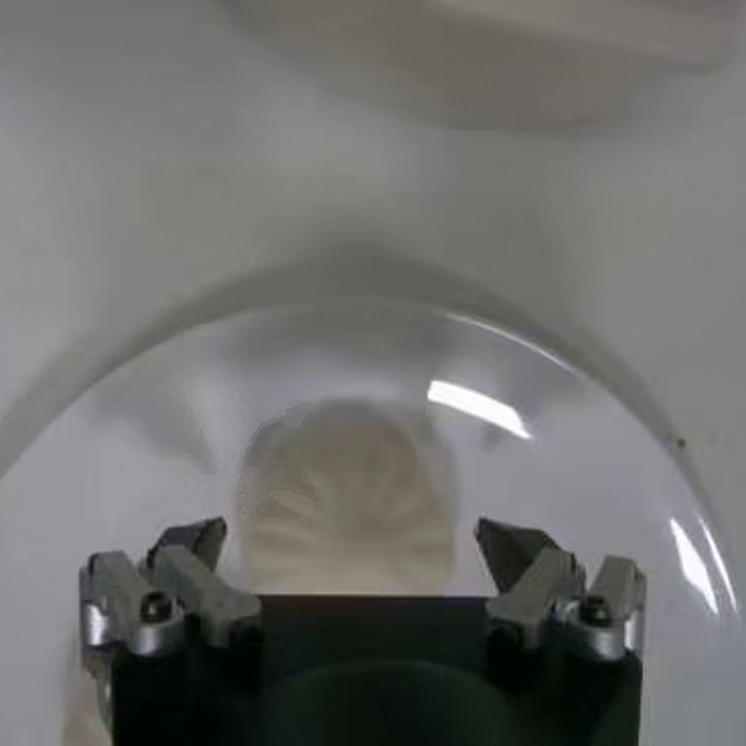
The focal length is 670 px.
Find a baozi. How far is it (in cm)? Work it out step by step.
Location: (345, 499)
Edge pixels: (238, 497), (455, 497)
Apparent span = 455 - 238 = 217 px
Real span ~ 8.8 cm
Depth = focal length * real span / apparent span = 670 * 8.8 / 217 = 27.2 cm
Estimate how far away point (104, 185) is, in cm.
26.6
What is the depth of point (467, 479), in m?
0.271
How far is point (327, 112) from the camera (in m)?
0.280
